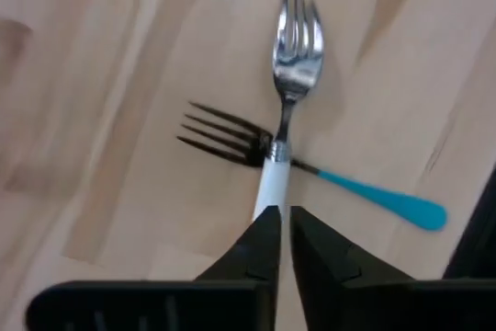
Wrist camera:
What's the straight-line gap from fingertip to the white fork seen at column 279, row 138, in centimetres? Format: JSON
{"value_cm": 6}
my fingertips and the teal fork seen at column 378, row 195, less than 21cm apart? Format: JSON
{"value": true}
